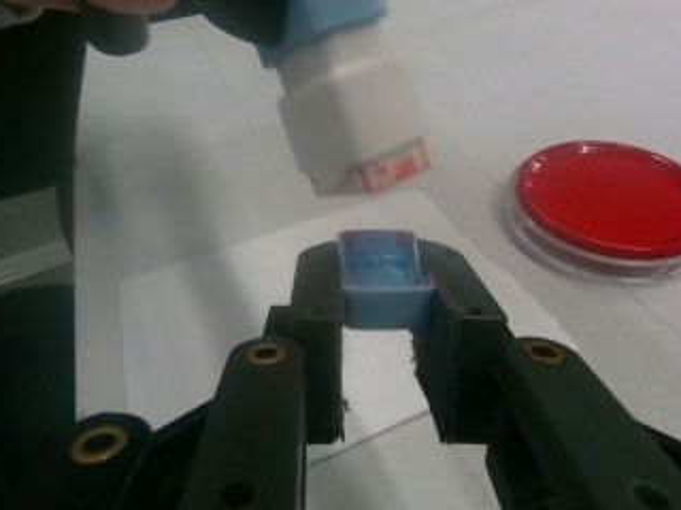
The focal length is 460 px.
(1) I'd like to know the width of the small blue cap. Measure in cm.
Solution: approx. 1.7cm
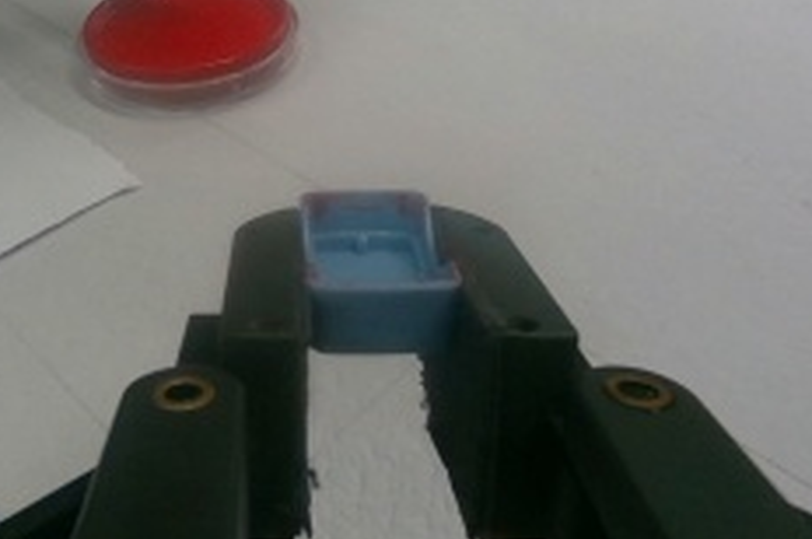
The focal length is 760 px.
(2) I'd like to know the width of the blue cap. Measure in cm.
Solution: approx. 1.8cm
